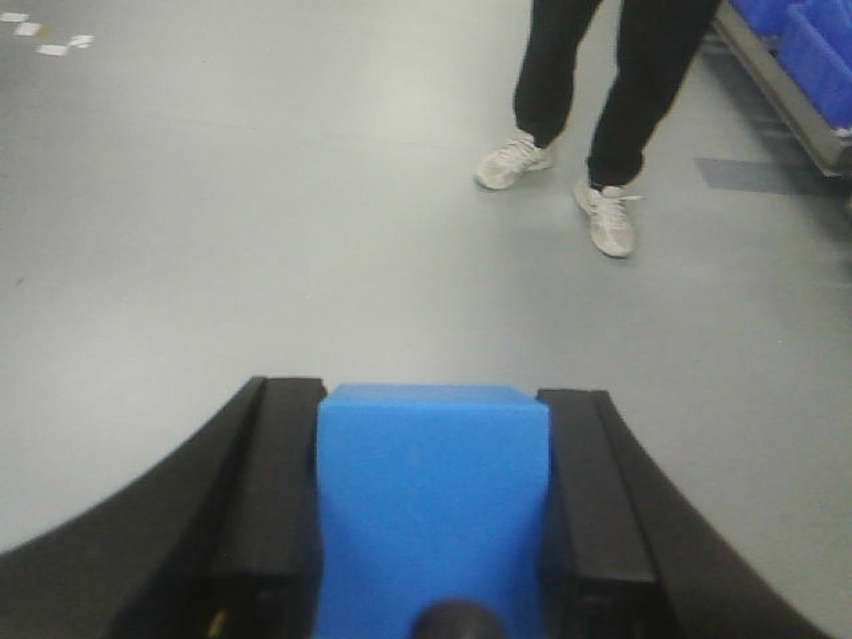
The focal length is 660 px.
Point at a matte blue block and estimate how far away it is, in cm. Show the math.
Position in the image: (431, 511)
Endpoints: (319, 511), (543, 512)
Apparent size = √((543 − 319)² + (512 − 511)²) = 224 px
Real size ≈ 3.4 cm
Depth = focal length × real size / apparent size = 660 × 3.4 / 224 = 10.0 cm
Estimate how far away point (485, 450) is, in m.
0.100
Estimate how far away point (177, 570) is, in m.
0.073
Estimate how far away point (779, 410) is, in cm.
132.3
